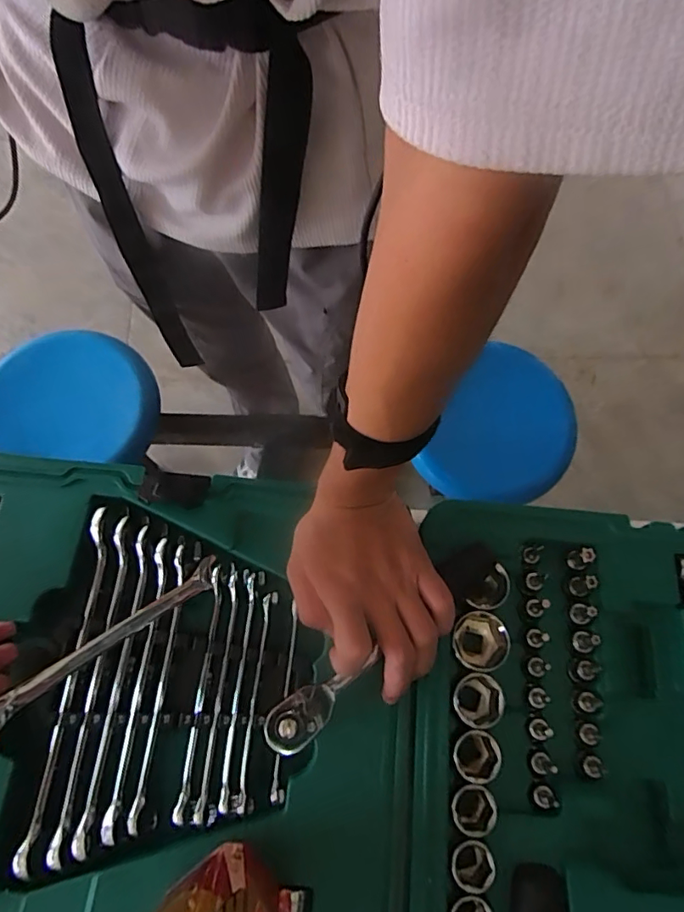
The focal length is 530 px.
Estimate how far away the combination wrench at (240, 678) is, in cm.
38.0
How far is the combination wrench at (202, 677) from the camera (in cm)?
37.6
